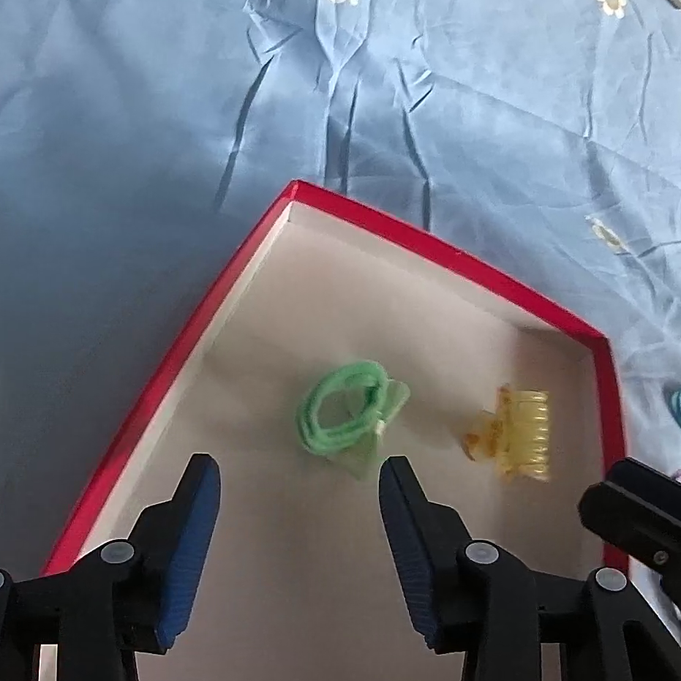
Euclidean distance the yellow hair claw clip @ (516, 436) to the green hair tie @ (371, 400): 67 mm
